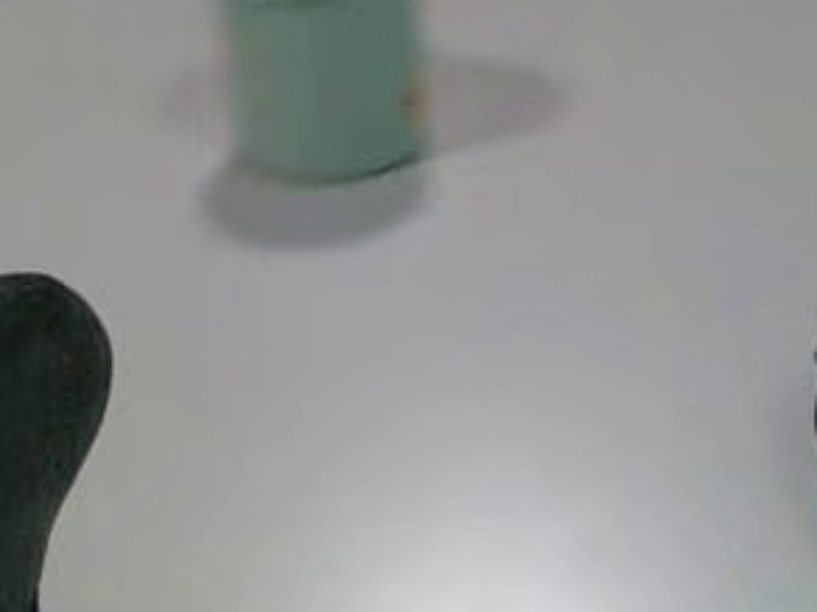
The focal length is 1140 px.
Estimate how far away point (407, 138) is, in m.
0.395
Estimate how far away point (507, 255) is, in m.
0.346
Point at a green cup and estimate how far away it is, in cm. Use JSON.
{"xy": [325, 46], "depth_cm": 36.4}
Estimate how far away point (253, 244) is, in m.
0.367
